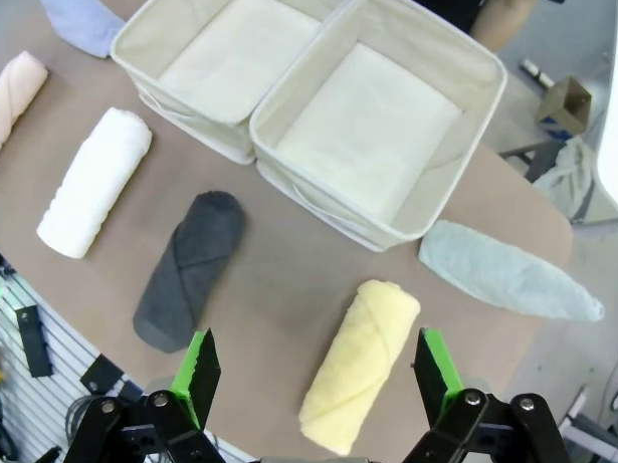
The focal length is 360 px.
What's the depth of the yellow roll at (360, 363) in this frame?
0.413 meters.
Is the point at (51, 36) less than 1 meter from the camera? True or false?
True.
Report the depth value at the point at (278, 196).
0.500 meters.
Say whether the point at (305, 64) is located less than 0.2 meters from the camera that shot this. True or false?
False.
camera to the point at (276, 143) distance pls
0.490 meters.
distance camera the point at (474, 416)
0.083 meters.
Could you estimate how far the point at (523, 208) is from the camera?
0.524 meters.
